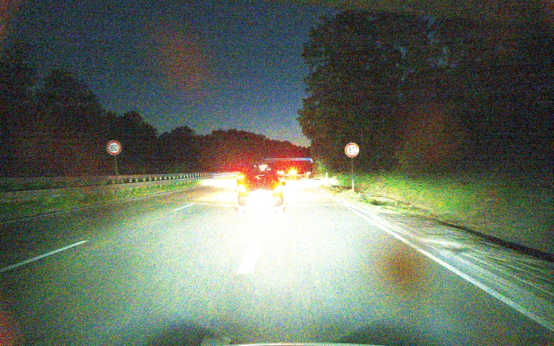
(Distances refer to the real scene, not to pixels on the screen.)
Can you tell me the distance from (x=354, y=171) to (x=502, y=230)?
30295 millimetres

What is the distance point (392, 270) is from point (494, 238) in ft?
18.2

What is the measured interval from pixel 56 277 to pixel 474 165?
63.6 ft

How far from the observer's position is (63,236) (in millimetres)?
10748

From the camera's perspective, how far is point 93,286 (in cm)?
620

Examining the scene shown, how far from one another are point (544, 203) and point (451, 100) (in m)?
23.9

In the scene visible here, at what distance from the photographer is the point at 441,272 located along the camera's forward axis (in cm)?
717

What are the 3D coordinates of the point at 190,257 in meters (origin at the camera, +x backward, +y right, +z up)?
(-8.36, -1.63, -1.49)

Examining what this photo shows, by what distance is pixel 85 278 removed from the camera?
22.0ft

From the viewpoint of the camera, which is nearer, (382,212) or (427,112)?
(382,212)

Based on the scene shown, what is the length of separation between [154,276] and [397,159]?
26449 millimetres

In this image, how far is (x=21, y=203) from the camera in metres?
16.1

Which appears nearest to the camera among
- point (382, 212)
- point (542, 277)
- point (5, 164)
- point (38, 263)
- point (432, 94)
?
point (542, 277)

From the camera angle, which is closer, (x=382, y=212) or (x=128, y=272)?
(x=128, y=272)

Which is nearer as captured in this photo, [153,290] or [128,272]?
[153,290]

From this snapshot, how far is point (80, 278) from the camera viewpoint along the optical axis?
6.66 metres

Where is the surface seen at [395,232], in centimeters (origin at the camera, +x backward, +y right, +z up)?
(-1192, 291, -153)

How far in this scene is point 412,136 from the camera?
3398 cm

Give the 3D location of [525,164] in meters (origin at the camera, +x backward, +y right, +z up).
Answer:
(-18.85, 9.89, 0.23)

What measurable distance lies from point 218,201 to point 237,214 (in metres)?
7.97

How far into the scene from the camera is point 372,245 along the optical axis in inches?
390

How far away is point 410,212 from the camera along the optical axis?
17134mm

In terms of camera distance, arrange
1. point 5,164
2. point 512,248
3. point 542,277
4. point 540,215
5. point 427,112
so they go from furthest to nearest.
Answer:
point 5,164 → point 427,112 → point 540,215 → point 512,248 → point 542,277
